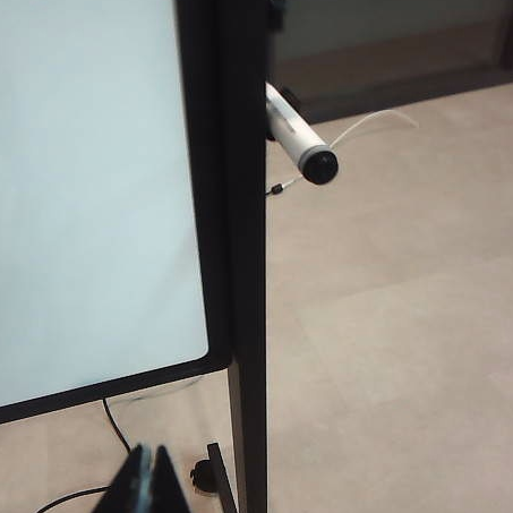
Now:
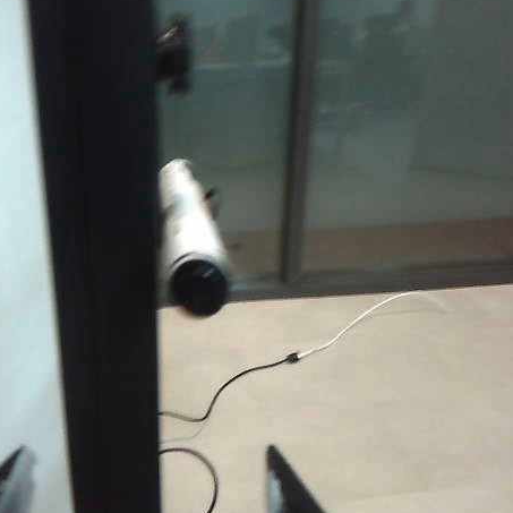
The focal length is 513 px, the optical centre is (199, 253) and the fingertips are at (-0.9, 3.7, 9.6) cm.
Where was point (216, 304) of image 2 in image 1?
[333, 176]
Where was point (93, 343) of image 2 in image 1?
[223, 208]
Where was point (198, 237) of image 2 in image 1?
[310, 134]
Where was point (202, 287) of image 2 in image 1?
[326, 168]
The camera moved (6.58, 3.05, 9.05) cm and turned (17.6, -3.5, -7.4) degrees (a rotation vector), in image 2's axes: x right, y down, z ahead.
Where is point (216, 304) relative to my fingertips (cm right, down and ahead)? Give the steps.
Match in image 1: (333, 176)
Lens distortion: small
Corrected for the turn = (333, 176) rotated by (-17.6, 3.5, 7.4) degrees = (367, 355)
Shift in x = 367 - 216 = 151 px
Pixels from centre = 367 - 199 = 168 px
Depth = (focal length * move right - pixels from centre * move ahead) / shift = (513 * 6.58 - 168 * 9.05) / 151 = (3375.54 - 1520.4) / 151 = 1855.14 / 151 = 12.3 cm
Right of the camera = (x - centre x) * depth / focal length = (216 - 199) * 12.3 / 513 = 0.4 cm
Down from the camera = (y - centre y) * depth / focal length = (304 - 253) * 12.3 / 513 = 1.2 cm
Offset = (right, down, depth) - fingertips = (0.4, 1.2, 12.3) - (-0.9, 3.7, 9.6) = (1.3, -2.5, 2.7) cm
Between the fingers? no
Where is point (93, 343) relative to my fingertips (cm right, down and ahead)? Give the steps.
Match in image 1: (223, 208)
Lens distortion: small
Corrected for the turn = (223, 208) rotated by (-17.6, 3.5, 7.4) degrees = (251, 373)
Shift in x = 251 - 93 = 158 px
Pixels from centre = 251 - 199 = 52 px
Depth = (focal length * move right - pixels from centre * move ahead) / shift = (513 * 6.58 - 52 * 9.05) / 158 = (3375.54 - 470.6) / 158 = 2904.94 / 158 = 18.4 cm
Right of the camera = (x - centre x) * depth / focal length = (93 - 199) * 18.4 / 513 = -3.8 cm
Down from the camera = (y - centre y) * depth / focal length = (343 - 253) * 18.4 / 513 = 3.2 cm
Offset = (right, down, depth) - fingertips = (-3.8, 3.2, 18.4) - (-0.9, 3.7, 9.6) = (-2.9, -0.5, 8.8) cm
Between the fingers? no
